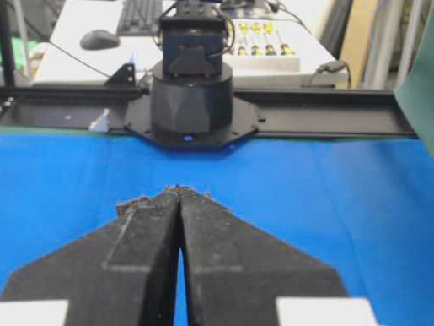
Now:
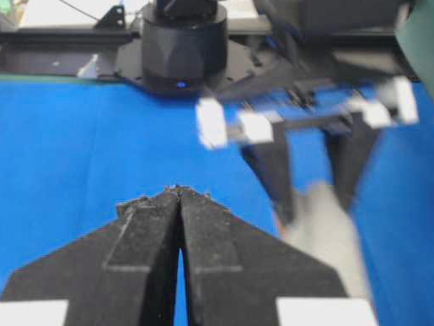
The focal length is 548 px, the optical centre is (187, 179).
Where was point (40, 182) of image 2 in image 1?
[51, 229]
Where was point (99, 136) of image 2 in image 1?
[108, 186]
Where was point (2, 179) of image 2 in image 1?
[13, 226]
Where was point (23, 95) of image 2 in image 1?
[36, 147]
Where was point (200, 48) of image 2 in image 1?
[207, 103]
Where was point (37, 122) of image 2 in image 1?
[49, 172]
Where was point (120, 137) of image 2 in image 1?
[129, 187]
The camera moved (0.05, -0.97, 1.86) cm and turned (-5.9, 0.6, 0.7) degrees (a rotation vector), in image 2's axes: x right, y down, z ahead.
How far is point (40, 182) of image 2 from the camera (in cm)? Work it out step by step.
Same point in image 1: (51, 229)
Lens distortion: small
Without the rotation = (51, 229) rotated by (5.9, -0.6, -0.7) degrees = (46, 174)
Parallax in y = 174 - 182 = -8 px, too small to triangulate
Depth ≈ 62.2 cm
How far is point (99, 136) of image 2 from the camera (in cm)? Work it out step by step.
Same point in image 1: (108, 186)
Lens distortion: small
Without the rotation = (108, 186) rotated by (5.9, -0.6, -0.7) degrees = (102, 130)
Parallax in y = 130 - 136 = -6 px, too small to triangulate
Depth ≈ 70.1 cm
